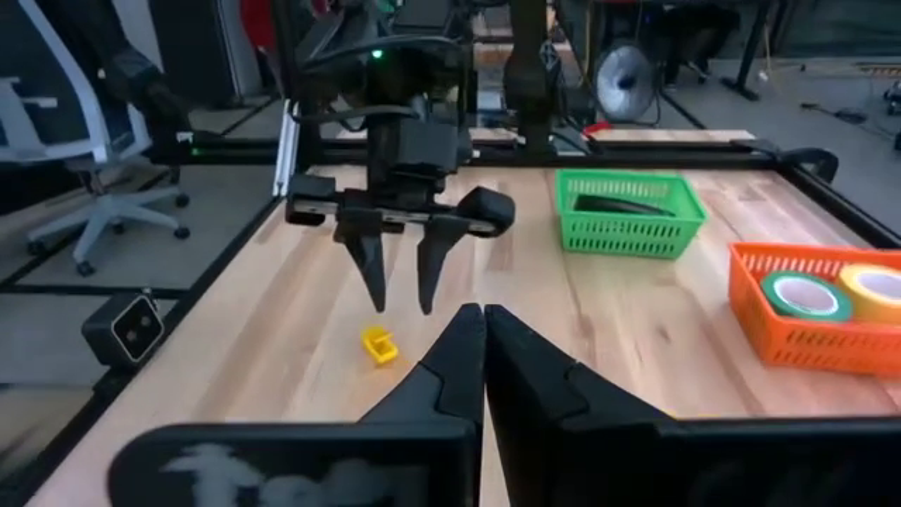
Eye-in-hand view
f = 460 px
Hey, which is nearer the camera, the green basket @ (596, 233) or the orange basket @ (855, 347)? The orange basket
Would you mind estimating how wide the green basket @ (596, 233) is? Round it. Say it as you would aloud. Fifteen centimetres
